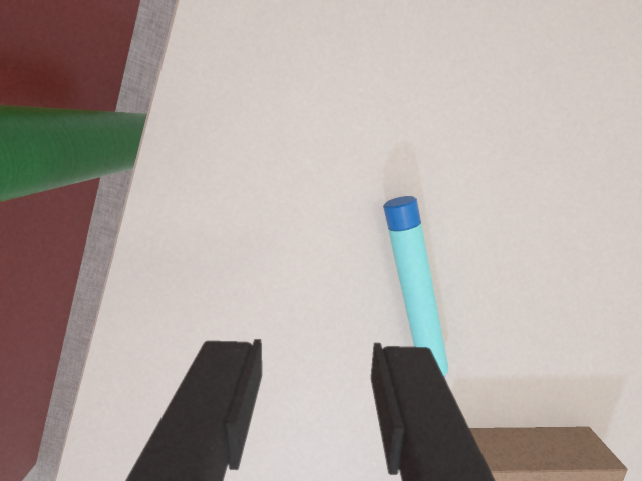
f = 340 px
Distance (the marker located at <415, 276>, the spot at pixel <382, 66>): 11.1 cm
Distance (the spot at pixel <143, 154>, the spot at pixel <423, 180>): 15.3 cm
Distance (the spot at pixel <508, 292>, the spot at pixel <340, 218>): 11.7 cm
